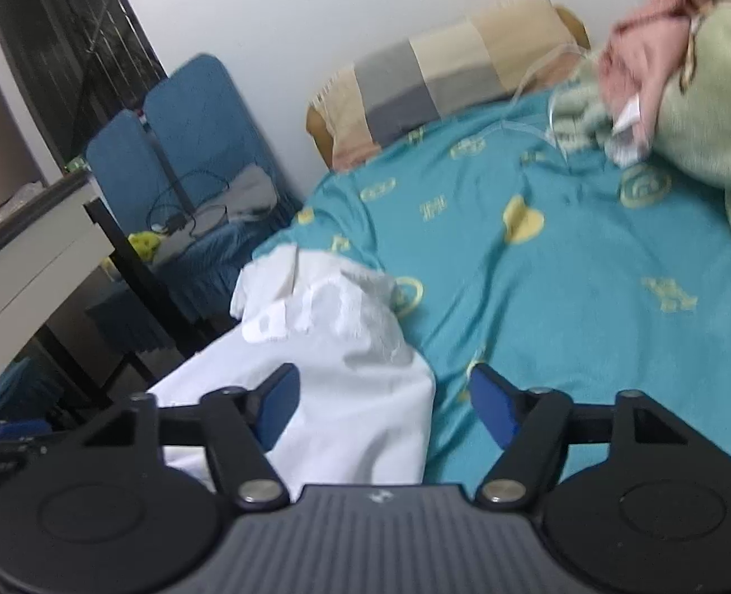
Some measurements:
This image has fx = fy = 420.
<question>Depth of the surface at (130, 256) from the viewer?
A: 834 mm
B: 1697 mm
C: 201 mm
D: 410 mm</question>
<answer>A</answer>
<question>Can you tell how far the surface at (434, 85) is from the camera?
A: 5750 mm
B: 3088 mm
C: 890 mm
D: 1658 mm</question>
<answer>C</answer>
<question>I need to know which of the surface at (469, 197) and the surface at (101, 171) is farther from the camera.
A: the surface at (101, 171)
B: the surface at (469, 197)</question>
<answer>A</answer>
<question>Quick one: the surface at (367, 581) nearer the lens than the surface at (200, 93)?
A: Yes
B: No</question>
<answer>A</answer>
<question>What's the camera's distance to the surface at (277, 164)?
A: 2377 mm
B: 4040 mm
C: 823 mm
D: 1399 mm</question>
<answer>D</answer>
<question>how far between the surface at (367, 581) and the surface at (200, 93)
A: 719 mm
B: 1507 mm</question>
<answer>B</answer>
